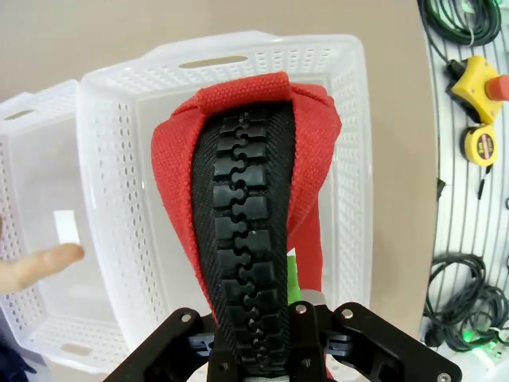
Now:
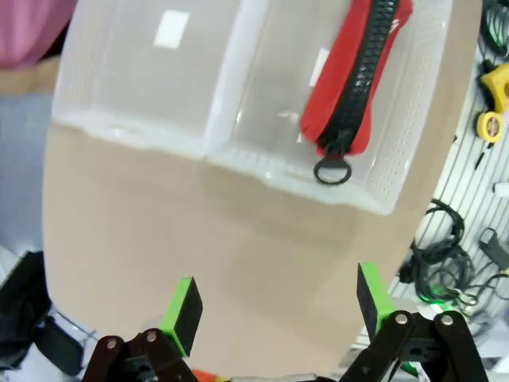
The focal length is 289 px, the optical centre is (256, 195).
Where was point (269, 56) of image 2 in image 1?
[165, 236]
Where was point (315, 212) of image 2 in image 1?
hidden
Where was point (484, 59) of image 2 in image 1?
[448, 61]
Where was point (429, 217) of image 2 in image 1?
[441, 276]
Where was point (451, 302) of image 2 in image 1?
[490, 343]
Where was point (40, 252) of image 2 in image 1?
hidden
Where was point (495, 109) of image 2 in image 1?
[481, 121]
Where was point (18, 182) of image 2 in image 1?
hidden
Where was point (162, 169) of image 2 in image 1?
hidden
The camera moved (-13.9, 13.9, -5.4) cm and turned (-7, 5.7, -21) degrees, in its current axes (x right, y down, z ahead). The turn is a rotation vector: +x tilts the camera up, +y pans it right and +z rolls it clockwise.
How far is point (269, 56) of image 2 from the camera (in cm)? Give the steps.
Same point in image 1: (165, 236)
Lens distortion: too large to triangulate
Estimated depth: about 32.8 cm
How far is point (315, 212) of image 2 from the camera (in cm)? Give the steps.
Same point in image 1: hidden, so can't triangulate
Estimated depth: about 38.7 cm
